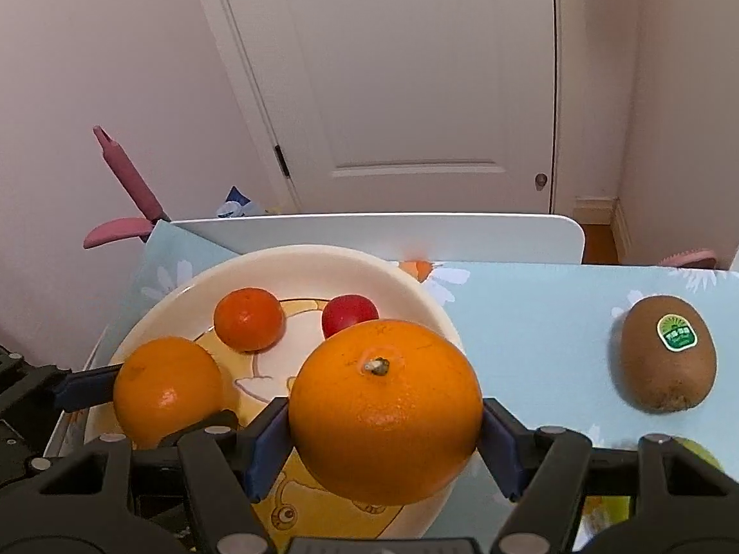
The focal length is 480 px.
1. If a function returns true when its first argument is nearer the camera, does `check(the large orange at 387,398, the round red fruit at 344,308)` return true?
yes
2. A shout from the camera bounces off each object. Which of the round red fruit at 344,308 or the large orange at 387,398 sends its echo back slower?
the round red fruit
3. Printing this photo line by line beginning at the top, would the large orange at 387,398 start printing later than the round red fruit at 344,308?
yes
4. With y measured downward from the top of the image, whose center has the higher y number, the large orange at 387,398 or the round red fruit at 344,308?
the large orange
